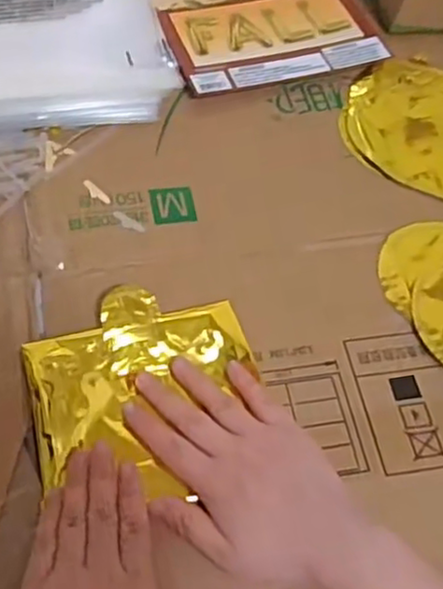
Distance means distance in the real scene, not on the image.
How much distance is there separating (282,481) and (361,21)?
43.9 centimetres

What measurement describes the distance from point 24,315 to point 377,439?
24.6 cm

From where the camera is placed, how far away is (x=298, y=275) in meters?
0.503

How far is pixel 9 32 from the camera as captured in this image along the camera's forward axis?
541 millimetres

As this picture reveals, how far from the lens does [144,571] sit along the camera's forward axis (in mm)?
387

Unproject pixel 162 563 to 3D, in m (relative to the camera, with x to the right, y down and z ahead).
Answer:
(-0.036, 0.151, 0.397)

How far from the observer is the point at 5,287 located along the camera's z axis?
45.5 centimetres

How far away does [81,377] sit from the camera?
0.429 m

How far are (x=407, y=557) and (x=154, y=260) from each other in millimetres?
240

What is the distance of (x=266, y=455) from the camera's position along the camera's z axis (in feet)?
1.363

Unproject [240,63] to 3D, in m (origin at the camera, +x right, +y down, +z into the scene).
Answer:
(0.016, -0.205, 0.574)

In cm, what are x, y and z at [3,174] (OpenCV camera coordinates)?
(-17.1, -9.5, 49.5)

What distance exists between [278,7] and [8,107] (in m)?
0.282

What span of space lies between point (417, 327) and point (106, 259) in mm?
225

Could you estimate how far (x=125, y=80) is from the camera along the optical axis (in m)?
0.537

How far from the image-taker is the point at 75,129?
527 mm

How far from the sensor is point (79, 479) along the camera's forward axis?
40.6 centimetres
